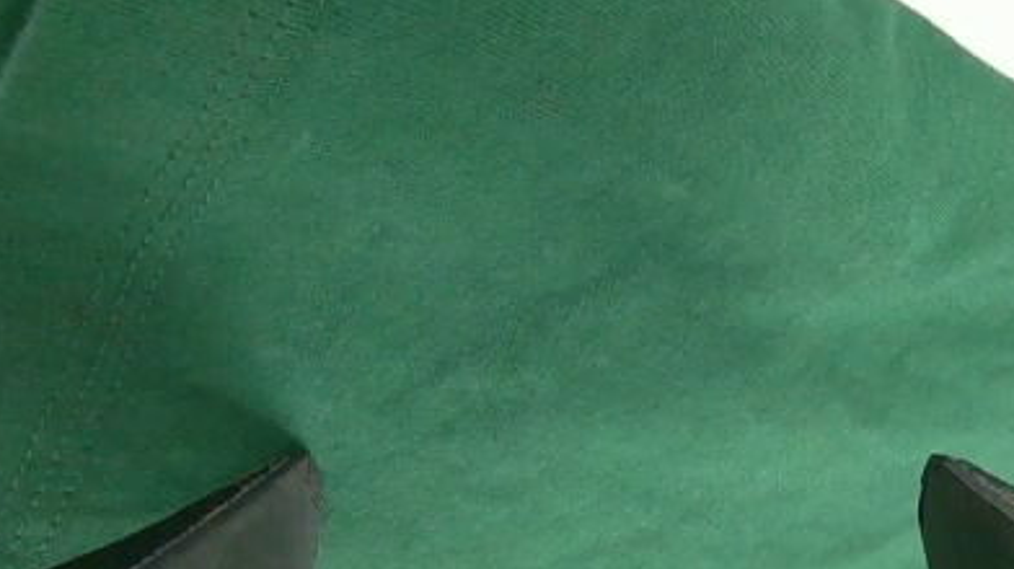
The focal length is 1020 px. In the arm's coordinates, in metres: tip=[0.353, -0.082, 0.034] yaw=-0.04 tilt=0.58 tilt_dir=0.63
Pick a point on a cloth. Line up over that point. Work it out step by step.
Cloth: at (622, 373)
Spot straight below the gripper: (562, 415)
Error right in the image: about 0.011 m
Error up in the image: about 0.005 m
Image right, in the arm's axes = (cos(yaw), sin(yaw)) = (cos(-0.04), sin(-0.04)) = (0.999, -0.040)
Image up, in the arm's axes = (-sin(yaw), cos(yaw)) = (0.040, 0.999)
Move = error right * image right + error up * image up = 0.011 * (0.999, -0.040) + 0.005 * (0.040, 0.999) = (0.011, 0.005) m
Target = tip + move = (0.353, -0.082) + (0.011, 0.005) = (0.364, -0.077) m
Distance to move = sqrt(0.011^2 + 0.005^2) = 0.012 m
Lined up before the move (within 0.02 m)? 0.012 < 0.02, so yes
